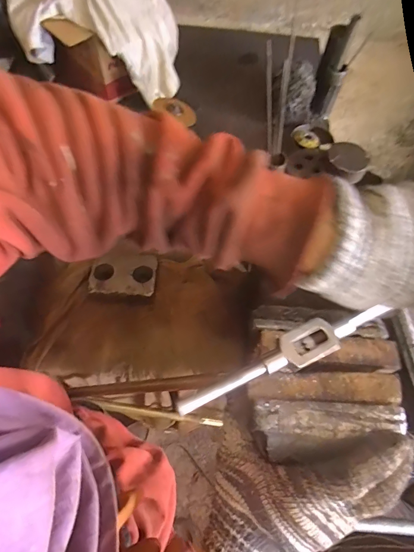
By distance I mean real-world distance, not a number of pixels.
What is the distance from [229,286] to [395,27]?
0.827 meters

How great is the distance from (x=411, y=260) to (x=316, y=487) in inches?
7.12

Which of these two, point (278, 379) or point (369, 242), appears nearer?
point (369, 242)

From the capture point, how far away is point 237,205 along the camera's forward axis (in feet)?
0.702

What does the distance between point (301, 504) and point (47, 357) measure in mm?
374

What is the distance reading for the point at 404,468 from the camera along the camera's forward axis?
0.904 feet

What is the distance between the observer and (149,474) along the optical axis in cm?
42.8

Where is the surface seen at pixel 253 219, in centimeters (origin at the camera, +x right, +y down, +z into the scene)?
(2.9, -3.6, 22.1)

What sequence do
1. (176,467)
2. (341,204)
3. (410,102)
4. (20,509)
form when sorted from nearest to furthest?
(20,509) < (341,204) < (410,102) < (176,467)

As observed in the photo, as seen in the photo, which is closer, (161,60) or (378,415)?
(378,415)

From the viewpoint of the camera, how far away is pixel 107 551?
0.755 ft

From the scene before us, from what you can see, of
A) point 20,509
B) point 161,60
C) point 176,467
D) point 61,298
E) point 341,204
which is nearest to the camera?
point 20,509

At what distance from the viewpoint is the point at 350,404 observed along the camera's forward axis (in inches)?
11.28

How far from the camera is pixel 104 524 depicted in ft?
0.803

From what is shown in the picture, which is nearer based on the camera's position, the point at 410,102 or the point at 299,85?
the point at 299,85

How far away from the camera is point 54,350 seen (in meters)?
0.493

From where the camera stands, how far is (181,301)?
51.3cm

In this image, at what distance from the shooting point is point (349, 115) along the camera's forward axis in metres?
1.058

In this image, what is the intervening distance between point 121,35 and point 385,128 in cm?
84.4

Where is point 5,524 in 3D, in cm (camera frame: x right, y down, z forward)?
(-9.2, 11.4, 16.1)

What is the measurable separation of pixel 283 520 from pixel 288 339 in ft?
0.461

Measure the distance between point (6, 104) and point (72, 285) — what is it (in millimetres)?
367

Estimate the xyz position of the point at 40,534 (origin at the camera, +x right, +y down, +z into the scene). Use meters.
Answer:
(-0.085, 0.132, 0.178)
